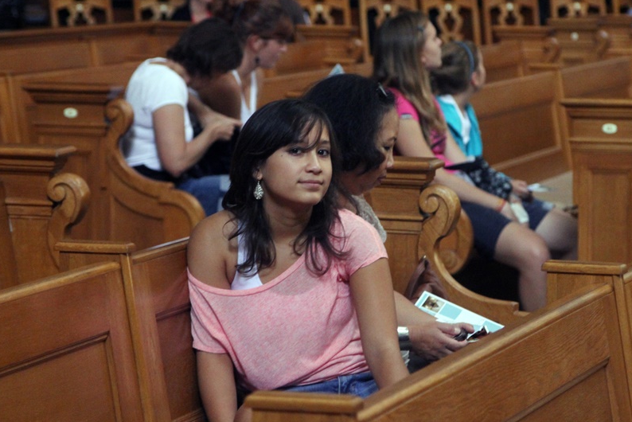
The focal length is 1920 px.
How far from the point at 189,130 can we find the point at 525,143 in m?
2.58

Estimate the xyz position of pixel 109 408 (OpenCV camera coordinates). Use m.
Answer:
(-0.37, 0.35, 3.43)

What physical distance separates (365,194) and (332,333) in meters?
1.68

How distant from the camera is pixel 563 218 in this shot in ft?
21.4

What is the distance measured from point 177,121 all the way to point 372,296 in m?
2.94

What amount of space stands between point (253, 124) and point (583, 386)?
0.78 metres

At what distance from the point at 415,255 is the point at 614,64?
18.0 feet

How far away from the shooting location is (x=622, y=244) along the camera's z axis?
6119 millimetres

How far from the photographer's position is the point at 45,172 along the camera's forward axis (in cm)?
451

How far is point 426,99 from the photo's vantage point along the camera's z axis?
6004 millimetres

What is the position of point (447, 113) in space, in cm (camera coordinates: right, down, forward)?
(45, -33, 652)

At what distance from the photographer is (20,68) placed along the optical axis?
9808 mm

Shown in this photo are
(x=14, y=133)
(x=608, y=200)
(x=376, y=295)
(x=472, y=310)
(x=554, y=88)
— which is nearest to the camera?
(x=376, y=295)

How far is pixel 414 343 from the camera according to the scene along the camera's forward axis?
3.82 meters

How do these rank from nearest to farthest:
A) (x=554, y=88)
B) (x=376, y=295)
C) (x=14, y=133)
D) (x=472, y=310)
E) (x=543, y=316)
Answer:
1. (x=543, y=316)
2. (x=376, y=295)
3. (x=472, y=310)
4. (x=14, y=133)
5. (x=554, y=88)

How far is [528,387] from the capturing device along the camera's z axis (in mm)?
2796

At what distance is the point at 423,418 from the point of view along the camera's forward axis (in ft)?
7.89

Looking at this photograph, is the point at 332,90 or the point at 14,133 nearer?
the point at 332,90

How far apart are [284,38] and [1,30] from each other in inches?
219

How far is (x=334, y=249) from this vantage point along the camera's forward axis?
3441 mm

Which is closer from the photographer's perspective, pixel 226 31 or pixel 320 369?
pixel 320 369

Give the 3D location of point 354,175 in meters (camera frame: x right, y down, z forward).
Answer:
(0.08, -0.07, 3.88)

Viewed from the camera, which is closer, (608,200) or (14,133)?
(608,200)
